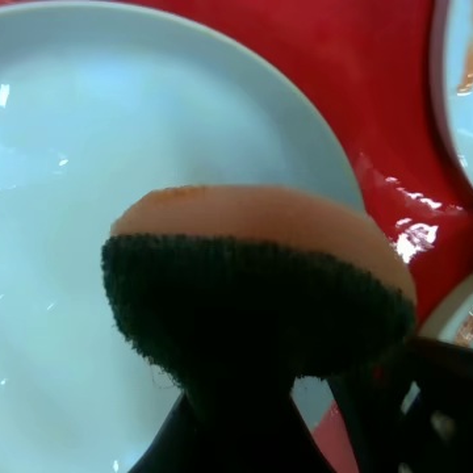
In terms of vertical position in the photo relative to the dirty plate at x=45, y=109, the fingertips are further down.
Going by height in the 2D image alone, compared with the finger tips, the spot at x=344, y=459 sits lower.
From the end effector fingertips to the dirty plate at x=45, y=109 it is 4.2in.
